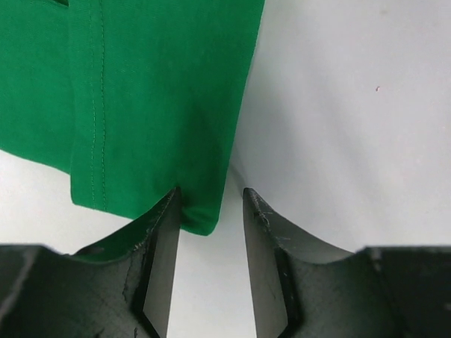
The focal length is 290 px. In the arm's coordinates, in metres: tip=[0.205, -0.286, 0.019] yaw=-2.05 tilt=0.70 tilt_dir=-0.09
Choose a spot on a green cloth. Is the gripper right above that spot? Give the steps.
Green cloth: pixel (110, 82)
Spot straight below the gripper: (214, 192)
Gap right in the image ≈ -0.055 m
Gap up in the image ≈ 0.057 m
Image right, in the arm's axes = (cos(yaw), sin(yaw)) = (cos(-2.05), sin(-2.05)) = (-0.461, -0.887)
Image up, in the arm's axes = (-sin(yaw), cos(yaw)) = (0.887, -0.461)
Move = gap right × image right + gap up × image up = -0.055 × (-0.461, -0.887) + 0.057 × (0.887, -0.461) = (0.076, 0.023) m
Goal = tip + move = (0.205, -0.286) + (0.076, 0.023) = (0.281, -0.263) m
Length of the move = √(0.076² + 0.023²) = 0.079 m
Lined up (within 0.02 m)? 0.079 ≥ 0.02, so no
